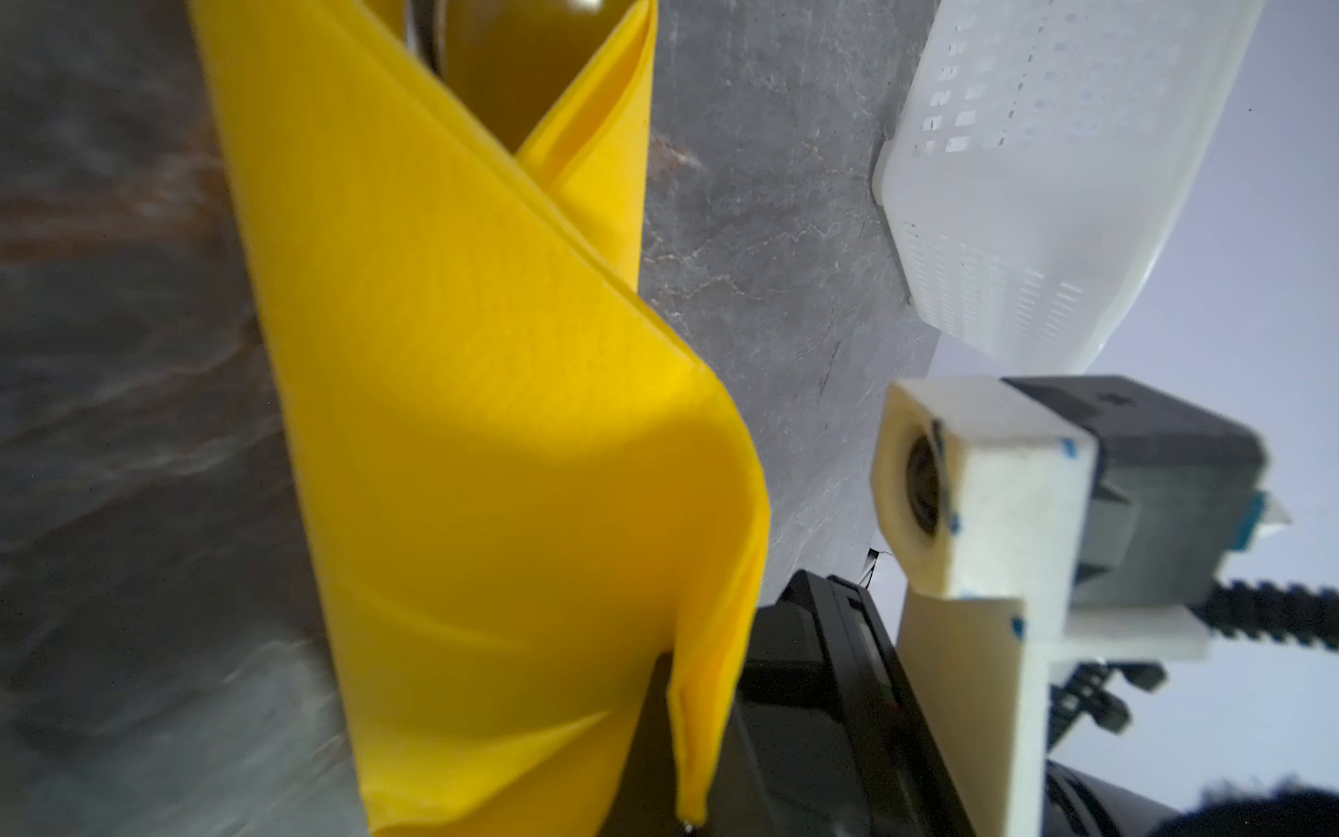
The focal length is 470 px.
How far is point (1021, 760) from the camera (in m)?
0.081
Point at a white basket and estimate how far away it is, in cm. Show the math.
Pixel: (1039, 161)
Edge pixels: (910, 91), (1183, 201)
Size in pixels = sqrt((1183 - 910)^2 + (201 - 91)^2) = 294 px
Real size ≈ 11.6 cm
Depth = focal length * real size / size in pixels = 470 * 11.6 / 294 = 18.5 cm
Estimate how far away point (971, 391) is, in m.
0.087
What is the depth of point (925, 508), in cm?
8.6
